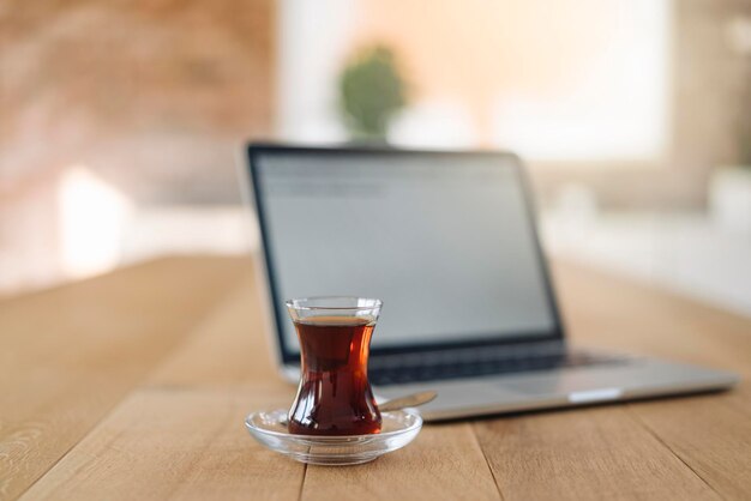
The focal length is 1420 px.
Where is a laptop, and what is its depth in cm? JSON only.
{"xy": [434, 281], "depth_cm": 119.2}
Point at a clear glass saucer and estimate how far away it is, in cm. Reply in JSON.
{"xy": [334, 445], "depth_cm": 81.1}
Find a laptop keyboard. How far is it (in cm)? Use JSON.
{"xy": [476, 364], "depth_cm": 111.1}
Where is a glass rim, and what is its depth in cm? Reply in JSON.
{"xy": [344, 308], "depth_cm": 83.4}
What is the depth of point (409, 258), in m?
1.19
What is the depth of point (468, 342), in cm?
116.7
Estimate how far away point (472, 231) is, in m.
1.24
